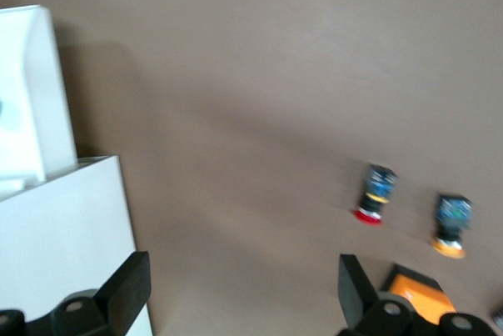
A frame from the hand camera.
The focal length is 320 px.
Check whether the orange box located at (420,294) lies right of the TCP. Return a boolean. True
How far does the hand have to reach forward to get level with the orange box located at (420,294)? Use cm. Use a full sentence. Moving straight along its axis, the tool tip reaches the level of the orange box located at (420,294) after 24.5cm.
